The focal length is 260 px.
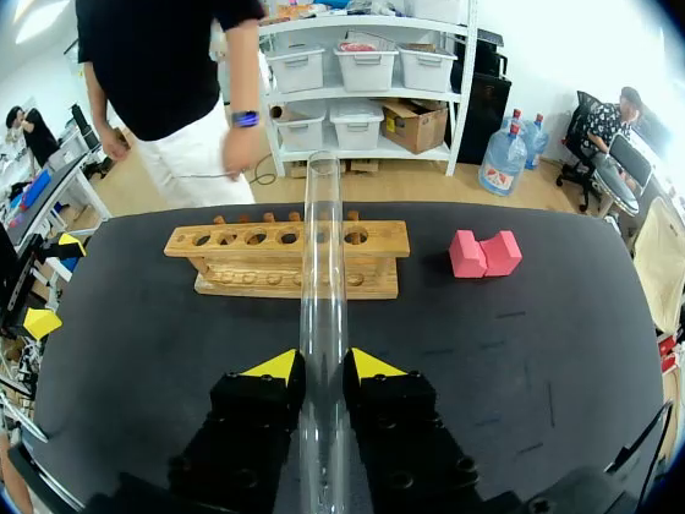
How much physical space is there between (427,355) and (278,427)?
0.692ft

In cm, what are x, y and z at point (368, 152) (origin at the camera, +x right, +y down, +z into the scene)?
(16.5, -64.2, 149.5)

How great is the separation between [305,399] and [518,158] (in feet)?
5.52

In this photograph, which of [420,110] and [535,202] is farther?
[535,202]

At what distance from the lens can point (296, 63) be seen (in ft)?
3.35

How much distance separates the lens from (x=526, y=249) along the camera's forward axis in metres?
0.31

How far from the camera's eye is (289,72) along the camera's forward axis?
3.494 ft

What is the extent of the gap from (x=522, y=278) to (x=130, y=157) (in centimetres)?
388.7

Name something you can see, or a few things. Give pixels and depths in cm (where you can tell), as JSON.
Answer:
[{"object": "pink block", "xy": [489, 251], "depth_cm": 28.2}, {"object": "rack", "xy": [288, 258]}, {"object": "test tube", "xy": [324, 255], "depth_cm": 11.4}]

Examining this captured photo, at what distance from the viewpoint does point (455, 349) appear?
0.24m

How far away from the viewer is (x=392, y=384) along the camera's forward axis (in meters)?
0.08

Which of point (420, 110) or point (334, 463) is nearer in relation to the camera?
point (334, 463)

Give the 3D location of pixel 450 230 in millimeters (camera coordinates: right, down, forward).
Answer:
(147, -36, 329)

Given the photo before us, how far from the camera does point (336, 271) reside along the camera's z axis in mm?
113

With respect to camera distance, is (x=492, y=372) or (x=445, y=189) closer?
(x=492, y=372)

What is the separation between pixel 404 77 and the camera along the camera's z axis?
1.09m

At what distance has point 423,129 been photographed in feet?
4.36

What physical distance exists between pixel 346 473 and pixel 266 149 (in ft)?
7.09
